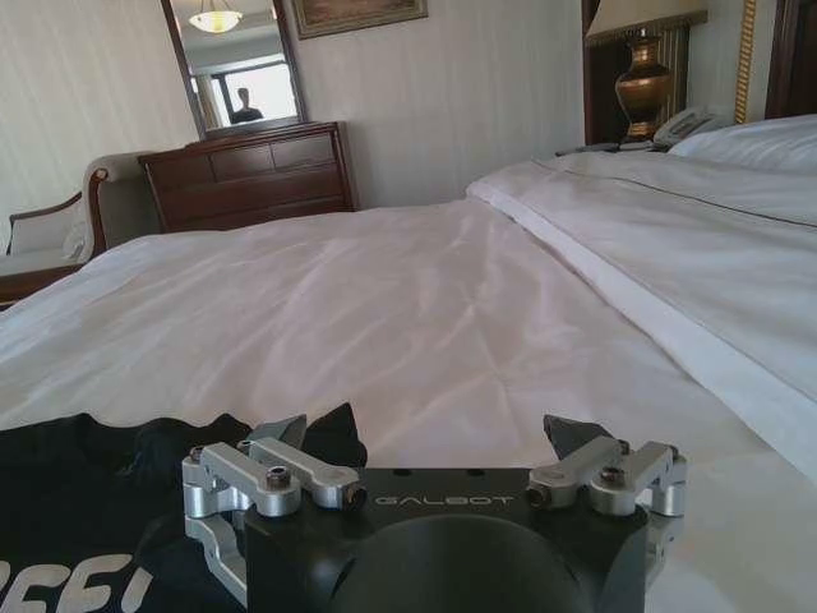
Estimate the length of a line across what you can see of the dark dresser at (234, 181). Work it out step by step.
Real size ≈ 111.9 cm
Endpoints: (154, 194), (345, 164)
Apparent size = √((345 − 154)² + (194 − 164)²) = 193 px
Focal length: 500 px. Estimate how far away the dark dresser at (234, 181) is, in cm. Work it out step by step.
Distance = focal length × real size ÷ apparent size = 500 × 111.9 ÷ 193 = 289.9 cm
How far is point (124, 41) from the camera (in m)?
3.00
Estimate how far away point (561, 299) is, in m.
0.59
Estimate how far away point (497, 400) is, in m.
0.43
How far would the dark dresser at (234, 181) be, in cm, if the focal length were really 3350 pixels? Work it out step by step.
Distance = focal length × real size ÷ apparent size = 3350 × 111.9 ÷ 193 = 1942.3 cm
